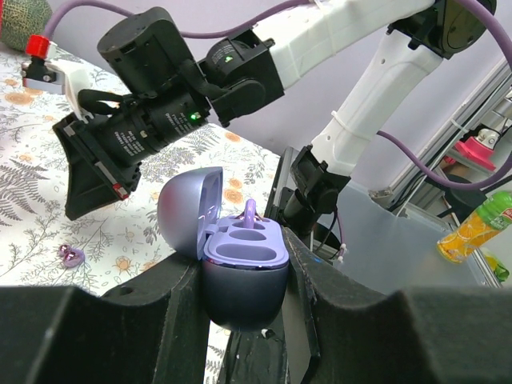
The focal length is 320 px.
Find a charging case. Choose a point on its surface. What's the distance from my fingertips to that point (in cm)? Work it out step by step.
Where the fingertips would meet: at (246, 232), depth ≈ 14.9 cm
Charging case: at (244, 260), depth ≈ 9.2 cm
Ahead = object depth - fingertip depth = 9.2 - 14.9 = -5.7 cm
Right of the fingertips ≈ 0.0 cm
Down from the fingertips ≈ 0.1 cm
Distance = √(ahead² + right² + down²) = √((-5.7)² + 0.0² + 0.1²) = 5.7 cm
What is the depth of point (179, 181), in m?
0.09
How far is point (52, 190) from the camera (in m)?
0.42
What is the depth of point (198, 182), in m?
0.09
